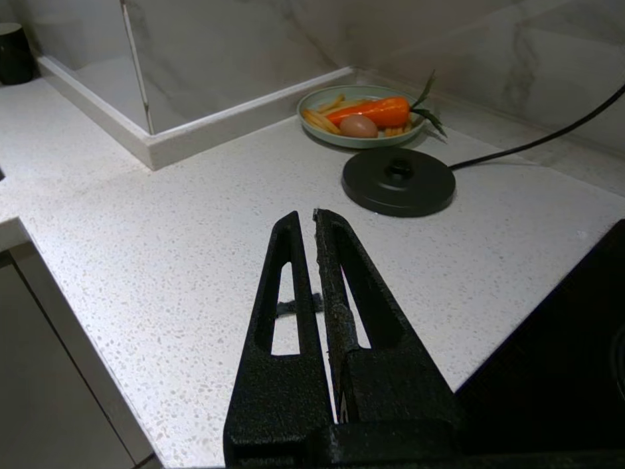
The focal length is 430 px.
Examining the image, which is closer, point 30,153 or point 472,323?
point 472,323

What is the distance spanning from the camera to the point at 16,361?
0.60m

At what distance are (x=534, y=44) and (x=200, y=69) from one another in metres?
0.43

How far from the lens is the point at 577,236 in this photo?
1.587 feet

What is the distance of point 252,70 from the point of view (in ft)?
2.07

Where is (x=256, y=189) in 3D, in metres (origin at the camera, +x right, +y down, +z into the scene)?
(-0.072, -0.057, 0.544)

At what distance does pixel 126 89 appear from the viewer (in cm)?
55.8

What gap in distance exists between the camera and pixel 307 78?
723 millimetres

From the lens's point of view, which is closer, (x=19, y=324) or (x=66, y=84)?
(x=19, y=324)

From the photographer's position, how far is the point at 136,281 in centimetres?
41.6

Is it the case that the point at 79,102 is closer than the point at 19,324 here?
No

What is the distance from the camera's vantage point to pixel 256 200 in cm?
52.6

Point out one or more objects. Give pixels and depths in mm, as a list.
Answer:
- counter (151, 247): 456 mm

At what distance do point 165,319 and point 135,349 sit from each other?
3.8cm

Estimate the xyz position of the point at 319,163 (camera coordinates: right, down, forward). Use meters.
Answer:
(0.009, -0.098, 0.599)

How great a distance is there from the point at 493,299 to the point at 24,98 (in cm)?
84.5

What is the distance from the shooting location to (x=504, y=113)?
633 mm

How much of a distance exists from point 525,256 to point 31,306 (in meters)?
0.63
